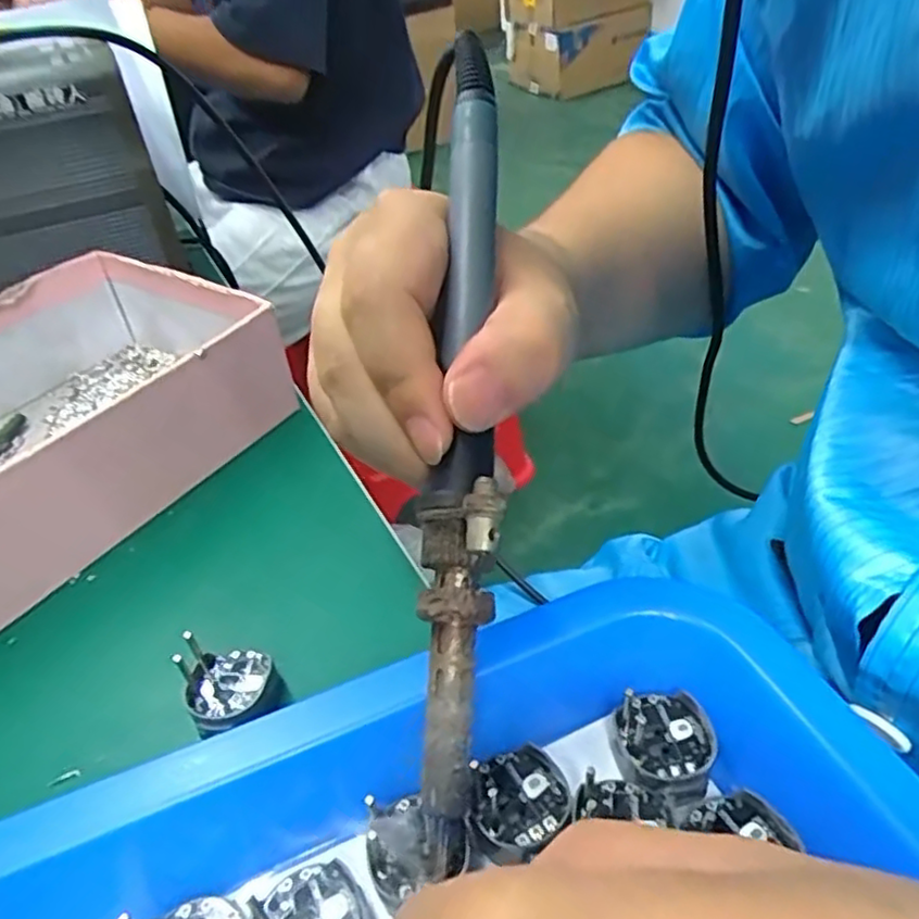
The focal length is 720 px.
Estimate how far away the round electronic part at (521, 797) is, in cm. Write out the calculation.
Opposite edges: (522, 745), (522, 863)
Physical span parallel to the image plane ≈ 3.0 cm
Apparent span = 863 − 745 = 118 px
Distance from the camera = focal length × physical span ÷ apparent span = 720 × 3.0 ÷ 118 = 18.3 cm
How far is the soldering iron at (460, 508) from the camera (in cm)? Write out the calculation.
Opposite edges: (465, 31), (460, 869)
Physical span parallel to the image plane ≈ 22.4 cm
Apparent span = √((465 − 460)² + (869 − 31)²) = 838 px
Distance from the camera = focal length × physical span ÷ apparent span = 720 × 22.4 ÷ 838 = 19.2 cm
